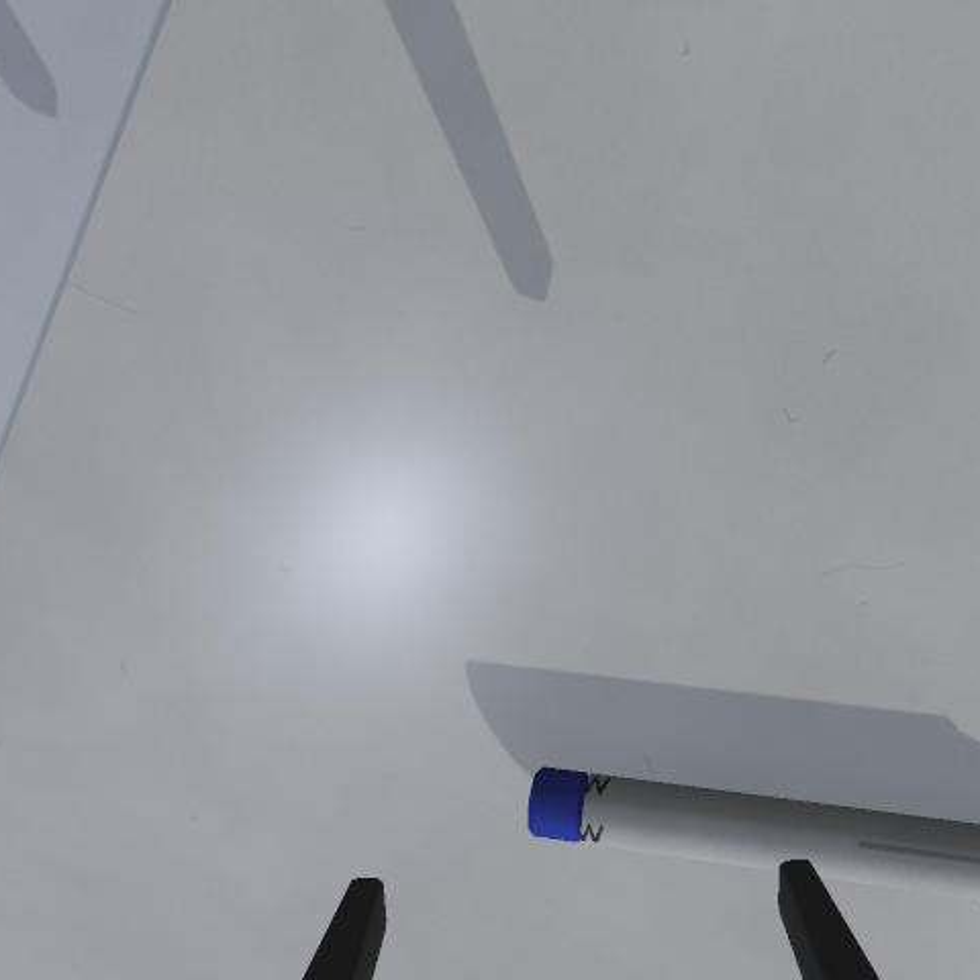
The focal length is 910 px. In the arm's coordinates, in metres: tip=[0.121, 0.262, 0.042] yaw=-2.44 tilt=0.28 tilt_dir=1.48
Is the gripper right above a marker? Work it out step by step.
Marker: pixel (797, 836)
Spot straight below the gripper: (623, 703)
Gap right in the image ≈ 0.032 m
Gap up in the image ≈ -0.016 m
Image right, in the arm's axes = (cos(yaw), sin(yaw)) = (cos(-2.44), sin(-2.44)) = (-0.764, -0.645)
Image up, in the arm's axes = (-sin(yaw), cos(yaw)) = (0.645, -0.764)
Move = gap right × image right + gap up × image up = 0.032 × (-0.764, -0.645) + (-0.016) × (0.645, -0.764) = (-0.035, -0.008) m
Goal = tip + move = (0.121, 0.262) + (-0.035, -0.008) = (0.086, 0.254) m
Length of the move = √((-0.035)² + (-0.008)²) = 0.036 m
Lined up (within 0.02 m)? 0.036 ≥ 0.02, so no
